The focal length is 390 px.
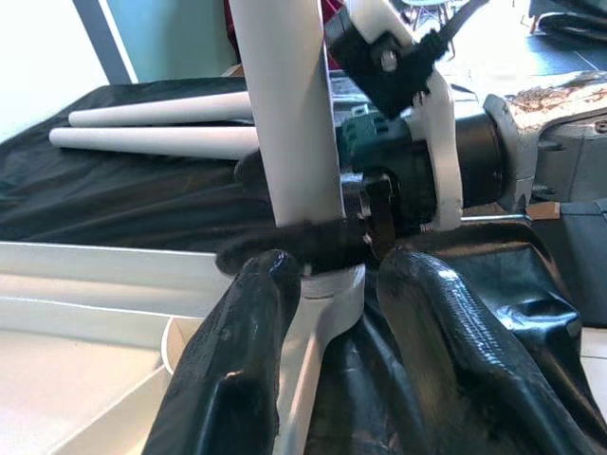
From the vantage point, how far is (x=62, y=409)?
18.3 cm

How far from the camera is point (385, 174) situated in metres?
0.17

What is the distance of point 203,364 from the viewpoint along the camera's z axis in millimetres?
62

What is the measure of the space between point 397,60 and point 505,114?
0.05m

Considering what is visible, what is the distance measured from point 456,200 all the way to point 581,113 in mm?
59

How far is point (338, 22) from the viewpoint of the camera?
145mm

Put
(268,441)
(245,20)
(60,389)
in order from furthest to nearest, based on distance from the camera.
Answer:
(60,389), (245,20), (268,441)

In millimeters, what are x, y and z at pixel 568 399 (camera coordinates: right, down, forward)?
(125, 82, 183)

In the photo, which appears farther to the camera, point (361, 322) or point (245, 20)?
point (361, 322)

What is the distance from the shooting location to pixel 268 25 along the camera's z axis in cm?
13.9

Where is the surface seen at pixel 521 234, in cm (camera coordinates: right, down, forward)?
(14.9, 0.5, 26.6)

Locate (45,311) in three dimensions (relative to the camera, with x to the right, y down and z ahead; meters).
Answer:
(-0.149, 0.049, 0.220)

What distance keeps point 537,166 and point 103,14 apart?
0.89 metres

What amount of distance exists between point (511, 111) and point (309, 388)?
147mm

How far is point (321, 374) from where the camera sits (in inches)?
7.64

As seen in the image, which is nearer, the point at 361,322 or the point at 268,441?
the point at 268,441

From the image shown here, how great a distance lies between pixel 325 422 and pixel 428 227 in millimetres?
101

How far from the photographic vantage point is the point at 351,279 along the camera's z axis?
196mm

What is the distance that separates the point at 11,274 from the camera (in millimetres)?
278

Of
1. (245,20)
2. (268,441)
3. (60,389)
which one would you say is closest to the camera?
(268,441)

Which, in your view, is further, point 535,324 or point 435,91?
point 535,324

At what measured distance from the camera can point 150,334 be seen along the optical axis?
0.20m
